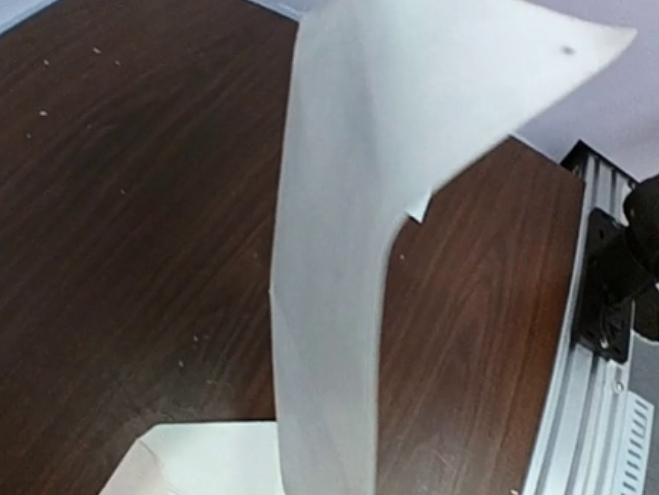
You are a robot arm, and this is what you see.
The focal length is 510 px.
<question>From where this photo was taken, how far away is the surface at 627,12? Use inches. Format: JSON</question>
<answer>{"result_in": 18.9}</answer>
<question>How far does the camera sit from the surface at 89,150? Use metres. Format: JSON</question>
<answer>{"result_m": 0.430}</answer>
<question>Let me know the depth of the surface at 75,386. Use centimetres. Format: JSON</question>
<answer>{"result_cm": 31.7}</answer>
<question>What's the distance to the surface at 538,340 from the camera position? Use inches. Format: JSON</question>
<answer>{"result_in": 17.3}</answer>
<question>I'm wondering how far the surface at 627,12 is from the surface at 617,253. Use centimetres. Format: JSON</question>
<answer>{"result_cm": 28.5}</answer>
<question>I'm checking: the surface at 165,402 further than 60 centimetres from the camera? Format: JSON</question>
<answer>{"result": false}</answer>
